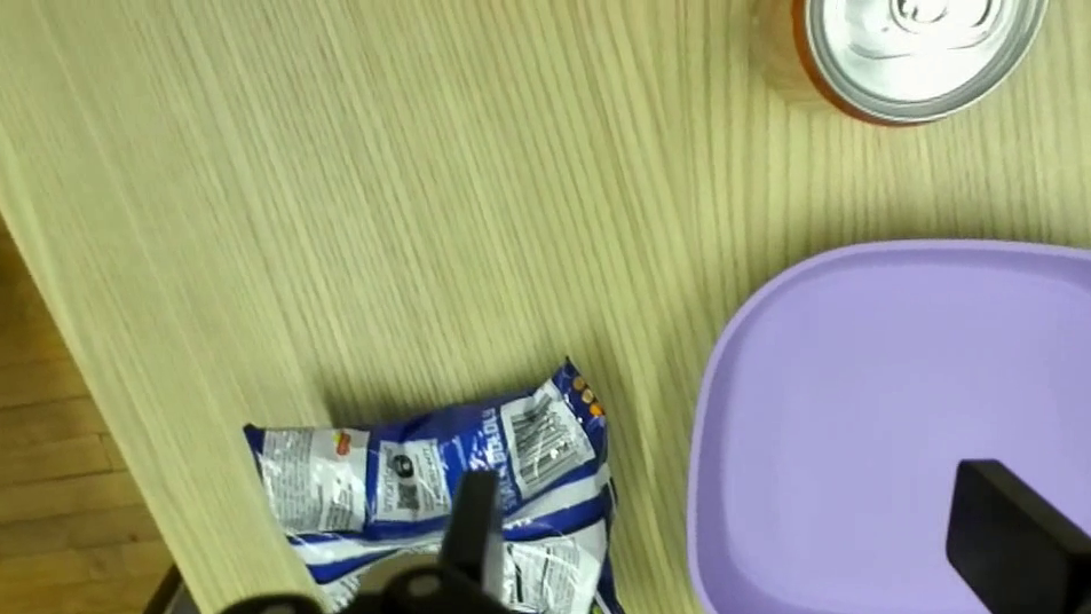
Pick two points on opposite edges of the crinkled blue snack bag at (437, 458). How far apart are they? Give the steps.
Physical span ≈ 13.4 cm
Edge pixels: (267, 493), (606, 425)
Span in the image = √((606 − 267)² + (493 − 425)²) = 346 px
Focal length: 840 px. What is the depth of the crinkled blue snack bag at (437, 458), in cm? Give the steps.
Depth = focal length × physical span / span in the image = 840 × 13.4 / 346 = 32.5 cm
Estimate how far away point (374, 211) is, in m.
0.326
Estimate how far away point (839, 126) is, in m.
0.300
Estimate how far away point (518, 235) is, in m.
0.324
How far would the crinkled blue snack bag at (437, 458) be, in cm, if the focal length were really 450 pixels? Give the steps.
Depth = focal length × physical span / span in the image = 450 × 13.4 / 346 = 17.4 cm
